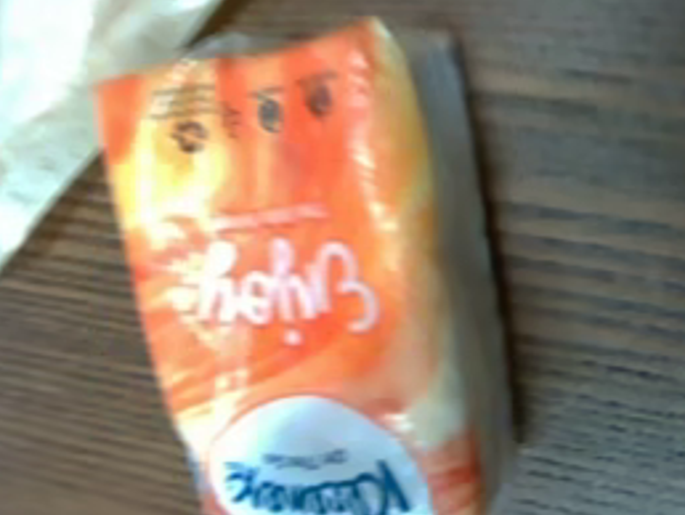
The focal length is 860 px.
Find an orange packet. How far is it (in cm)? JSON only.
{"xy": [288, 152], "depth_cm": 11.7}
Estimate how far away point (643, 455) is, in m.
0.142
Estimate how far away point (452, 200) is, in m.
0.122
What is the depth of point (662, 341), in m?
0.135
